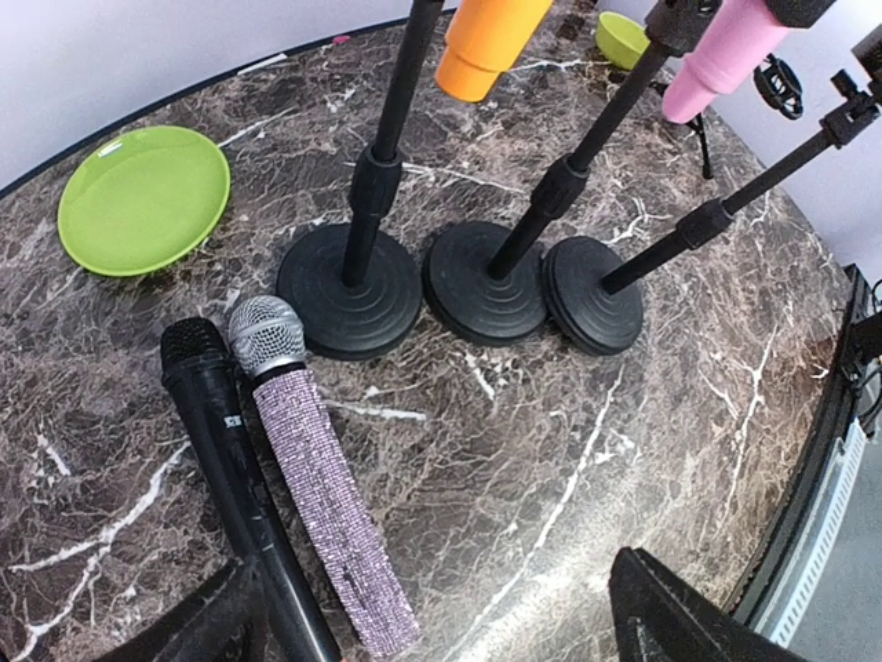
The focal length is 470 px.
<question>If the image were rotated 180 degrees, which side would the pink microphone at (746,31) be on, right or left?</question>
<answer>left</answer>
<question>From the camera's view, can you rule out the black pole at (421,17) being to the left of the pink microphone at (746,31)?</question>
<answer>no</answer>
